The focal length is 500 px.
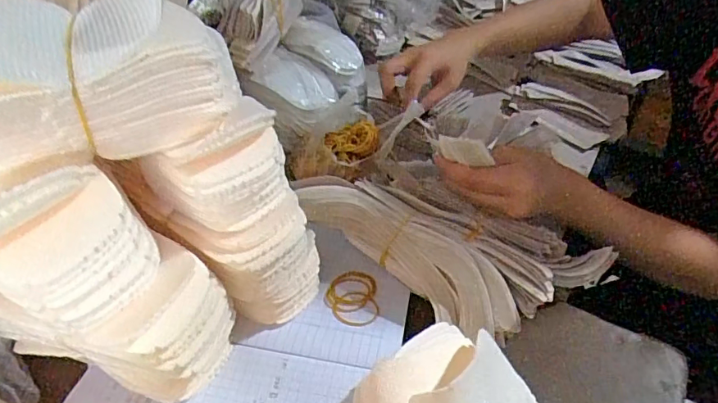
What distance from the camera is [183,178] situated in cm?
31.5

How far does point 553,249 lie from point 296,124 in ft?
1.05

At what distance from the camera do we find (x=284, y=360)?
41.7cm

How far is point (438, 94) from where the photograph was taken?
65.9 cm

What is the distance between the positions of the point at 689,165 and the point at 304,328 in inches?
22.07

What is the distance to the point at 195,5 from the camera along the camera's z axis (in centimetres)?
57.6

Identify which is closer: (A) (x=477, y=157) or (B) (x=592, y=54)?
(A) (x=477, y=157)

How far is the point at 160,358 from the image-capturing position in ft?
1.02

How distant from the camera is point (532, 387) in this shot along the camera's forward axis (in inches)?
16.19

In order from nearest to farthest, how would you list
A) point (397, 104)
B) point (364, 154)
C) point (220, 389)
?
1. point (220, 389)
2. point (364, 154)
3. point (397, 104)

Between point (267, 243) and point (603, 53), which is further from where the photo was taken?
point (603, 53)

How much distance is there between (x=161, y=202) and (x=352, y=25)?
22.53 inches

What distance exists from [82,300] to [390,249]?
25.8 centimetres

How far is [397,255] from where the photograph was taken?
45.6cm

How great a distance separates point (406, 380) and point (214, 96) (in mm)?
237

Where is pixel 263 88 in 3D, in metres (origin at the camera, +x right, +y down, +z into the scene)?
(-0.112, -0.133, 0.591)

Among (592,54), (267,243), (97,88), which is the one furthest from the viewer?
(592,54)

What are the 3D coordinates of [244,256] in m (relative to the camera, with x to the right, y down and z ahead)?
(-0.081, 0.039, 0.353)

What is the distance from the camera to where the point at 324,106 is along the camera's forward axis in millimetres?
605

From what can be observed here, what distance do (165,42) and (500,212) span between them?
333mm

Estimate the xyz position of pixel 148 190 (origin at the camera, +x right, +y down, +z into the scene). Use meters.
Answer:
(-0.158, -0.008, 0.378)

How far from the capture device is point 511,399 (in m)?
0.39

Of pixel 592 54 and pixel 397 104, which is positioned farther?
pixel 592 54
